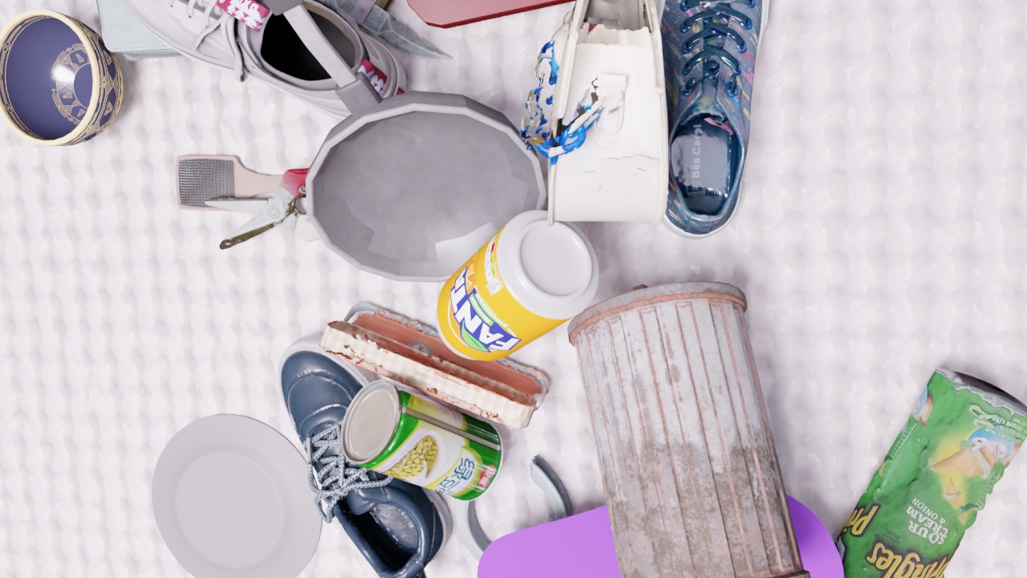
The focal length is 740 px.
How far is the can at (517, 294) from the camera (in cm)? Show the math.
Opposite edges: (442, 341), (584, 236)
Physical span across the view ≈ 13.2 cm
Span in the image = √((584 - 442)² + (341 - 236)²) = 177 px
Distance = focal length · physical span / span in the image = 740 · 13.2 / 177 = 55.2 cm
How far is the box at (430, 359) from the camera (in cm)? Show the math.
Opposite edges: (329, 322), (539, 407)
Physical span across the view ≈ 18.6 cm
Span in the image = √((539 - 329)² + (407 - 322)²) = 227 px
Distance = focal length · physical span / span in the image = 740 · 18.6 / 227 = 60.6 cm
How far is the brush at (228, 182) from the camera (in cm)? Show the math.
Opposite edges: (176, 179), (282, 179)
Physical span across the view ≈ 9.4 cm
Span in the image = 282 - 176 = 106 px
Distance = focal length · physical span / span in the image = 740 · 9.4 / 106 = 65.6 cm
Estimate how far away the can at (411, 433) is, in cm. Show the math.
Opposite edges: (346, 411), (497, 473)
Physical span across the view ≈ 13.0 cm
Span in the image = √((497 - 346)² + (473 - 411)²) = 163 px
Distance = focal length · physical span / span in the image = 740 · 13.0 / 163 = 59.0 cm
